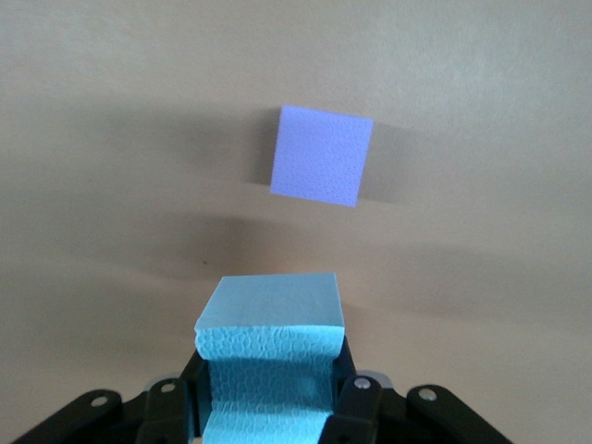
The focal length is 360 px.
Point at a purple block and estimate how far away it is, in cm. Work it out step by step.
Location: (321, 147)
Endpoints: (276, 149), (363, 163)
Apparent size = √((363 − 276)² + (163 − 149)²) = 88 px
True size ≈ 6.0 cm
Depth = focal length × true size / apparent size = 360 × 6.0 / 88 = 24.5 cm
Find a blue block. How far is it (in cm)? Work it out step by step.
Location: (270, 330)
Endpoints: (209, 362), (336, 357)
Apparent size = √((336 − 209)² + (362 − 357)²) = 127 px
True size ≈ 4.9 cm
Depth = focal length × true size / apparent size = 360 × 4.9 / 127 = 13.9 cm
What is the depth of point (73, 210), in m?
0.332
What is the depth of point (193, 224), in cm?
32.7
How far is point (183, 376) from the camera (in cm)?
12.4
